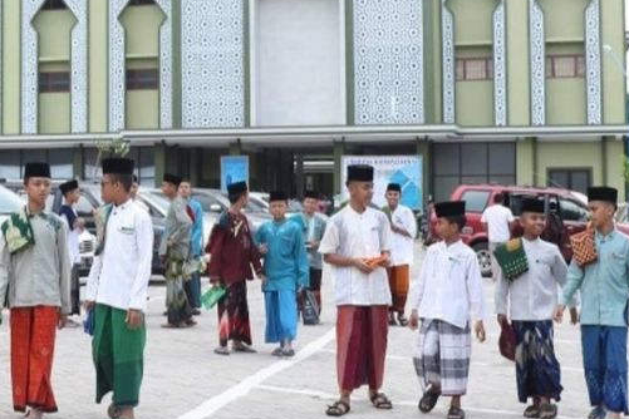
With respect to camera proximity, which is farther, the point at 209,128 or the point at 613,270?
the point at 209,128

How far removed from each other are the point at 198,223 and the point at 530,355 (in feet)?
23.7

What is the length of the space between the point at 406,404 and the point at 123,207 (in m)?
2.78

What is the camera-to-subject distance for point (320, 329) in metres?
16.1

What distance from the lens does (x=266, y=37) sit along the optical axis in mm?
53969

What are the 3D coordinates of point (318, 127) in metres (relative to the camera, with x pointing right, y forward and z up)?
(0.14, 52.21, 3.16)

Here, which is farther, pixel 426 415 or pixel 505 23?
pixel 505 23

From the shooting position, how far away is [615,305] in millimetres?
9352

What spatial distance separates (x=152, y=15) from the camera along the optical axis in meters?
54.7

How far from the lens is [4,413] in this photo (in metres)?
9.26

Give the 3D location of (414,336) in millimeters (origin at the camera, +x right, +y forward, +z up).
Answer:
(1087, 15231, -1392)

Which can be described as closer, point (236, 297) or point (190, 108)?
point (236, 297)

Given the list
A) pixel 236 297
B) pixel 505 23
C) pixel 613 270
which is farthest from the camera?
pixel 505 23

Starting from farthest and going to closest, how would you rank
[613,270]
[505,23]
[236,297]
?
[505,23] → [236,297] → [613,270]

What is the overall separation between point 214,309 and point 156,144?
37.2 m

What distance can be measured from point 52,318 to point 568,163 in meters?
45.3

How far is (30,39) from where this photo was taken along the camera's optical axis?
55.4 meters

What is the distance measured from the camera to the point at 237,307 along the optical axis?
13.4m

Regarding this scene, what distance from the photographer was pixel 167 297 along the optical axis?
15.7m

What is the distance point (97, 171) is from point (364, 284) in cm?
4507

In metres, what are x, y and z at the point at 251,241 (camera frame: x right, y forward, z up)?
(-0.62, 13.45, -0.32)

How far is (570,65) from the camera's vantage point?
170 feet

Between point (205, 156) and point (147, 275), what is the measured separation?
48477 millimetres
